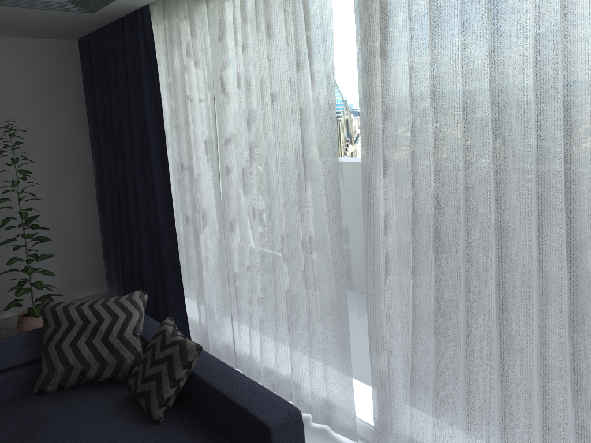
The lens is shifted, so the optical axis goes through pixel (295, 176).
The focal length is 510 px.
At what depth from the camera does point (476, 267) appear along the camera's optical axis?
1.90 m

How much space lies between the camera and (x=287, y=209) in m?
2.78

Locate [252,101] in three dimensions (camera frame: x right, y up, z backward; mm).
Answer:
(-245, 422, -2900)

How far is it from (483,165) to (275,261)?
1.45 meters

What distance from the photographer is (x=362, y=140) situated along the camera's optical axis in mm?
2252

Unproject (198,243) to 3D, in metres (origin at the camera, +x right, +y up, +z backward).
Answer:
(-0.70, -0.49, -3.67)

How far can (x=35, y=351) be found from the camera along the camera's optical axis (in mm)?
2831

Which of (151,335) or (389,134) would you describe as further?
(151,335)

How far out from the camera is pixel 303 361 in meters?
2.89

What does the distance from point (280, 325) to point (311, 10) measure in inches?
69.5

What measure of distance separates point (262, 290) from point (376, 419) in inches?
39.1

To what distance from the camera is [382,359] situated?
2.35 meters

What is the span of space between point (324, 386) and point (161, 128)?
6.89ft

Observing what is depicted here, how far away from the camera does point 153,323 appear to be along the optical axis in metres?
3.11

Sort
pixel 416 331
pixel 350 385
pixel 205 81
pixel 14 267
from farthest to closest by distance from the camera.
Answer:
pixel 14 267
pixel 205 81
pixel 350 385
pixel 416 331

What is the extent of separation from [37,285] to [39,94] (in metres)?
1.72

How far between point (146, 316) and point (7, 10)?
2284mm

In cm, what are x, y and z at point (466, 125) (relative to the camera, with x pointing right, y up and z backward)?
(62, 18, -184)

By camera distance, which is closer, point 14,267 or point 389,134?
point 389,134

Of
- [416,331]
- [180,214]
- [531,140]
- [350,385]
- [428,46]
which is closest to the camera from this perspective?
[531,140]

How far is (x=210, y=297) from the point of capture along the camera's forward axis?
3619mm

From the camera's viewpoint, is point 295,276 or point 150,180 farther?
point 150,180

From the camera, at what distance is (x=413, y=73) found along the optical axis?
1992 mm
